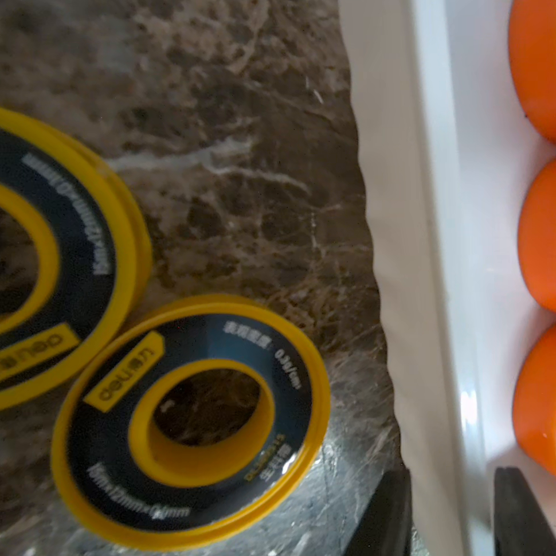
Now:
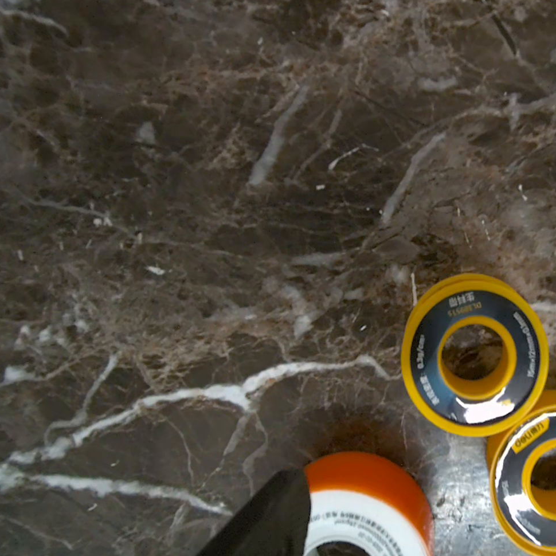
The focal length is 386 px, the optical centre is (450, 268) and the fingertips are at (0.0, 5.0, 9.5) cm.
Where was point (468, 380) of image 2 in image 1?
out of view
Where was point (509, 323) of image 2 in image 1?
[18, 178]
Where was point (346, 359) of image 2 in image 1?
out of view
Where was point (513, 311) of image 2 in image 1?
[18, 152]
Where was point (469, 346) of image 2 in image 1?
out of view
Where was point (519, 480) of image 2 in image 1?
[124, 452]
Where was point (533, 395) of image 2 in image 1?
[115, 305]
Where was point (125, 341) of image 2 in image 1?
out of view
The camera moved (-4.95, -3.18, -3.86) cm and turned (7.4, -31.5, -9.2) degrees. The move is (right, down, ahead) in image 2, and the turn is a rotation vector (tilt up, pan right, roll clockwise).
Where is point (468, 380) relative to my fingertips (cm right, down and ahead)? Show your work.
Match in image 1: out of view, so can't triangulate
Estimated depth ≈ 15.3 cm
Right of the camera ≈ 0.7 cm
Down from the camera ≈ 4.2 cm
From the fingertips = (right, down, depth) - fingertips = (0.7, 4.2, 15.3) - (0.0, 5.0, 9.5) = (0.7, -0.8, 5.8) cm
Would the fingertips close on that exact spot? no
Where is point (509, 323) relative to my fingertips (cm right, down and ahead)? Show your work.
Match in image 1: (18, 178)
Lens distortion: small
With the camera's turn undone = (18, 178) rotated by (-7.4, 31.5, 9.2) degrees = (347, 216)
Parallax in x = 347 - 509 = -162 px
Pixels from centre = 347 - 450 = -103 px
Depth = (focal length × move right - pixels from centre × move ahead) / parallax = (386 × (-4.95) - (-103) × (-3.86)) / (-162) = (-1910.7 - 397.58) / (-162) = -2308.28 / (-162) = 14.2 cm
Right of the camera = (x - centre x) × depth / focal length = (509 - 450) × 14.2 / 386 = 2.2 cm
Down from the camera = (y - centre y) × depth / focal length = (323 - 268) × 14.2 / 386 = 2.0 cm
From the fingertips = (right, down, depth) - fingertips = (2.2, 2.0, 14.2) - (0.0, 5.0, 9.5) = (2.2, -3.0, 4.7) cm
Would the fingertips close on that exact spot? no
